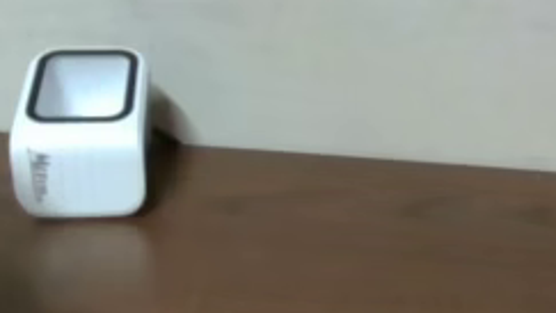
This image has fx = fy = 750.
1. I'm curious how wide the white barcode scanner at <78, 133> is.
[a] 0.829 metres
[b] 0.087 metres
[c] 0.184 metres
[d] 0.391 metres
[b]
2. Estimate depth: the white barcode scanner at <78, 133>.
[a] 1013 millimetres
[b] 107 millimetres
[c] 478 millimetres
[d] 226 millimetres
[c]
